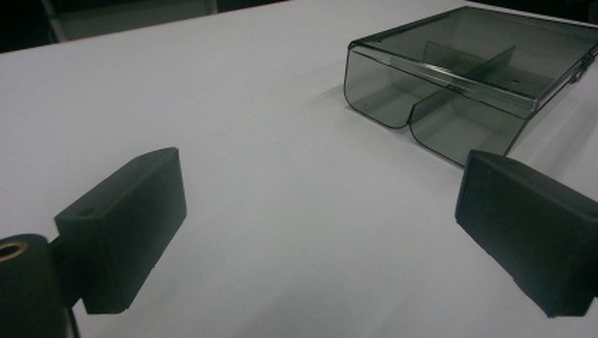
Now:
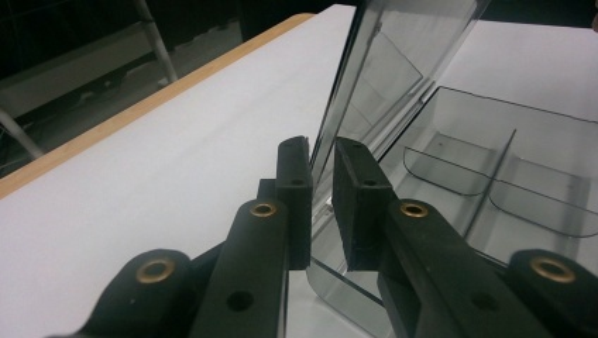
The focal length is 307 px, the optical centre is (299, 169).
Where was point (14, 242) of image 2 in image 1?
[125, 53]
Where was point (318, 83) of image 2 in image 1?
[365, 22]
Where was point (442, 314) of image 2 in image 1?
on the gripper
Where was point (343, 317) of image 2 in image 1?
[363, 117]
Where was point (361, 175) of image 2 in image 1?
on the gripper
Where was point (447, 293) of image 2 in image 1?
on the gripper
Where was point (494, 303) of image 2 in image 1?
on the gripper
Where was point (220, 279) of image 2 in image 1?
on the gripper
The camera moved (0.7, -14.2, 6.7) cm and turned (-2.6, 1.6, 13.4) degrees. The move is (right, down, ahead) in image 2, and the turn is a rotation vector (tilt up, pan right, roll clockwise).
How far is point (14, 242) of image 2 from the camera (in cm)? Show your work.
Same point in image 1: (125, 53)
Lens distortion: small
With the camera's turn undone = (125, 53) rotated by (2.6, -1.6, -13.4) degrees = (86, 81)
Shift in y = 81 - 242 = -161 px
Pixels from centre = 81 - 169 = -88 px
Depth = (focal length × move down - pixels from centre × move ahead) / shift = (307 × (-14.2) - (-88) × 6.7) / (-161) = (-4359.4 - (-589.6)) / (-161) = -3769.8 / (-161) = 23.4 cm
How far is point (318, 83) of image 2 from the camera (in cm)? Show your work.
Same point in image 1: (365, 22)
Lens distortion: small
With the camera's turn undone = (365, 22) rotated by (2.6, -1.6, -13.4) degrees = (320, -5)
Shift in y = -5 - 83 = -88 px
Pixels from centre = -5 - 169 = -174 px
Depth = (focal length × move down - pixels from centre × move ahead) / shift = (307 × (-14.2) - (-174) × 6.7) / (-88) = (-4359.4 - (-1165.8)) / (-88) = -3193.6 / (-88) = 36.3 cm
